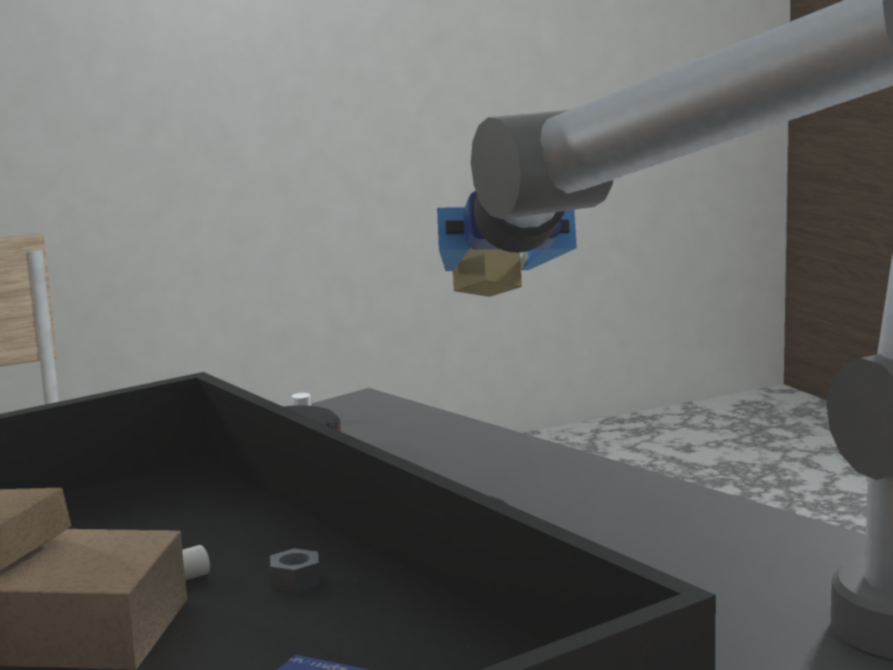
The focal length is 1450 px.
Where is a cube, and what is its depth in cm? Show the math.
Pixel: (487, 272)
Endpoints: (453, 270), (521, 274)
Span in the image = sqrt((521 - 453)**2 + (274 - 270)**2) = 68 px
Real span ~ 6.0 cm
Distance from the camera = focal length * real span / span in the image = 1450 * 6.0 / 68 = 127.9 cm
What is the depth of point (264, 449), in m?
1.138
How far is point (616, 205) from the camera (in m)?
4.193
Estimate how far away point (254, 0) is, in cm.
362.3
